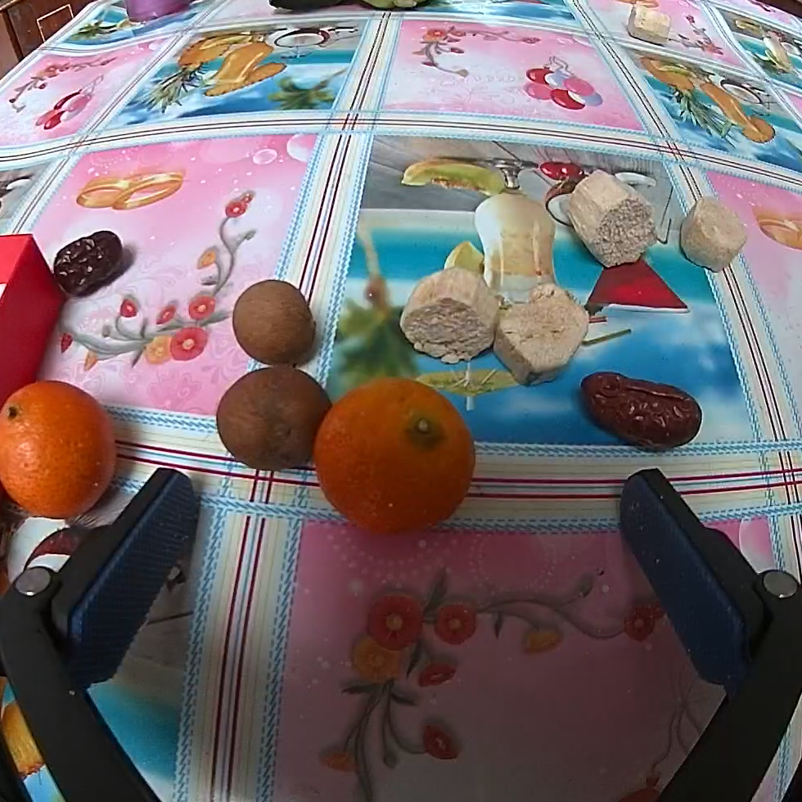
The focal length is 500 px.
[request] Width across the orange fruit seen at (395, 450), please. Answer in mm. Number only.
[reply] 31
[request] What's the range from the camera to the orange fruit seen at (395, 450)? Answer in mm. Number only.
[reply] 91
